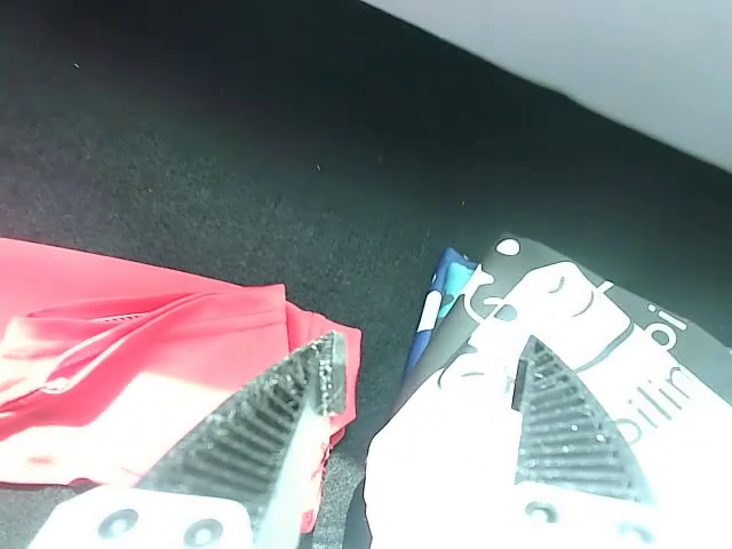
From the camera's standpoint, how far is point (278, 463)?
0.091 meters

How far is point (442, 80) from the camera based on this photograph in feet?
1.065

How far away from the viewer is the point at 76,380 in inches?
9.47

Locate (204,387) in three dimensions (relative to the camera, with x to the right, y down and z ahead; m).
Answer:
(-0.077, 0.059, 0.257)

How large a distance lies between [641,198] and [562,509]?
1.011 feet

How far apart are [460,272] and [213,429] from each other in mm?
204

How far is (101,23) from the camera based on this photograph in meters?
0.294

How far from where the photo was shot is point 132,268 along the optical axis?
263 mm

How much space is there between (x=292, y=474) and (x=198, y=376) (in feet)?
0.577

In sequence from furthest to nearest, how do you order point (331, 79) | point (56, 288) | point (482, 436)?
1. point (331, 79)
2. point (56, 288)
3. point (482, 436)

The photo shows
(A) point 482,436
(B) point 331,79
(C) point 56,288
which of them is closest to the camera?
(A) point 482,436

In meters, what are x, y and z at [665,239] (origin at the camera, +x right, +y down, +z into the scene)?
(0.192, -0.018, 0.329)

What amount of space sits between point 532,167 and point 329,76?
0.136 m

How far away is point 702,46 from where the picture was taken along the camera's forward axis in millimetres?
284

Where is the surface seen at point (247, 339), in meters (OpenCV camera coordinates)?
(-0.058, 0.036, 0.265)

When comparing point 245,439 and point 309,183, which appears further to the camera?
point 309,183

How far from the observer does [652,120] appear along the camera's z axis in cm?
34.2

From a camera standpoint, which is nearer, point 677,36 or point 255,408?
point 255,408

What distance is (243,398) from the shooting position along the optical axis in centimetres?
10.5

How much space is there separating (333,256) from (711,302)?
0.239 m

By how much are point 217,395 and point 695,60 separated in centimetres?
31.9

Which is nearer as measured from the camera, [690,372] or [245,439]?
[245,439]

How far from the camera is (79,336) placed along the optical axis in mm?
247
